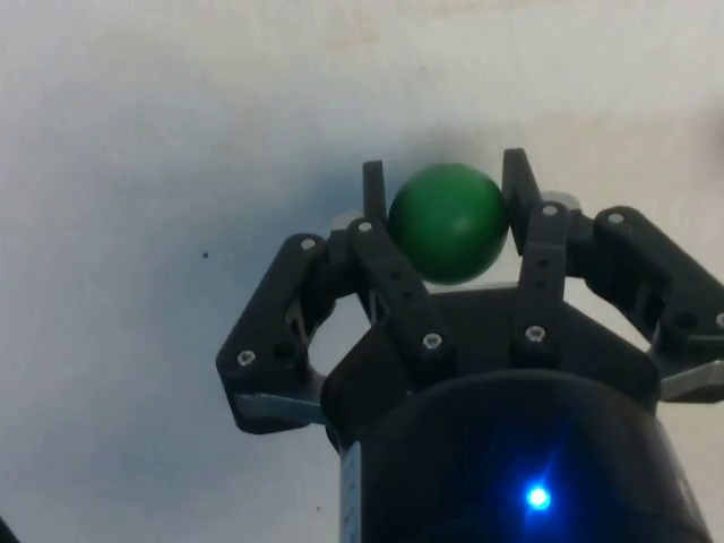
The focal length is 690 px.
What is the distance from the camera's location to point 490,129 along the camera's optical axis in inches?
11.29

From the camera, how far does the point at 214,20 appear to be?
0.258 meters

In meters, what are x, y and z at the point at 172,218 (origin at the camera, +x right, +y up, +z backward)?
(-0.084, 0.028, -0.301)

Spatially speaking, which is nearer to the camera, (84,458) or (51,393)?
(51,393)

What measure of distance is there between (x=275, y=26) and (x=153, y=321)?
15.0 centimetres

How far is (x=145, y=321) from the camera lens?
329mm

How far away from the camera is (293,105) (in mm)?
277

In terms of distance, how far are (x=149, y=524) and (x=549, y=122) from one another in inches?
12.41

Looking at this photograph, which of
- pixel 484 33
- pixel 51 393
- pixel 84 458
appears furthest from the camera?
pixel 84 458

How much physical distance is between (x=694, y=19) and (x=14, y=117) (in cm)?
26.8

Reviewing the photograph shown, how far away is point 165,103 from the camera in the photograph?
273mm

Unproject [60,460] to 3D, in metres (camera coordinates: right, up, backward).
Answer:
(-0.165, -0.096, -0.376)

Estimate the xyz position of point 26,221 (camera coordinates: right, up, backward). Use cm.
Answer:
(-14.5, 2.7, -29.8)

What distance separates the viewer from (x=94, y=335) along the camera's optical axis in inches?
13.09

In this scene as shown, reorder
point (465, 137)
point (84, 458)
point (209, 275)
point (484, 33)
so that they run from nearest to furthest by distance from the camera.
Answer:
point (484, 33) < point (465, 137) < point (209, 275) < point (84, 458)

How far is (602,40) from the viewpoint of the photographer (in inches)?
10.62

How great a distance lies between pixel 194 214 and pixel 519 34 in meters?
0.153

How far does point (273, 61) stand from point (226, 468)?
22.8 centimetres

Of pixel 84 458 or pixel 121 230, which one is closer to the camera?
pixel 121 230

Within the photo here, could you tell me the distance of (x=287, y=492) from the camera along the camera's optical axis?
40.0cm

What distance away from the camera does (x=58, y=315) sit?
0.325 metres

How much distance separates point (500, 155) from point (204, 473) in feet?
0.781

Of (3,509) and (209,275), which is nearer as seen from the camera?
(209,275)
